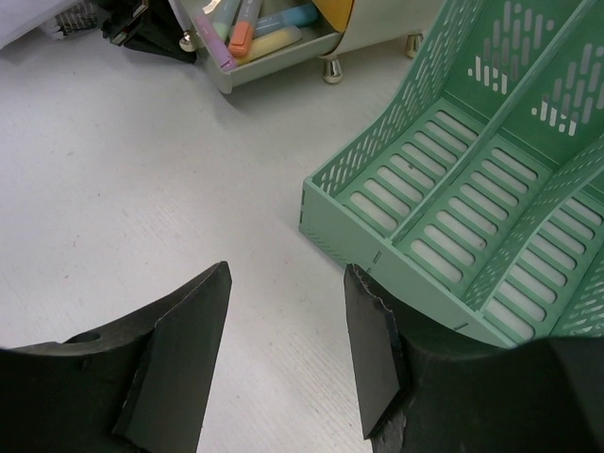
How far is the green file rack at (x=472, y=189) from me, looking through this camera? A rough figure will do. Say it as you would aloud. forty centimetres
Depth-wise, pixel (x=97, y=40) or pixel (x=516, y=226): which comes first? pixel (x=516, y=226)
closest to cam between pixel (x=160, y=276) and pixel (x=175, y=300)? pixel (x=175, y=300)
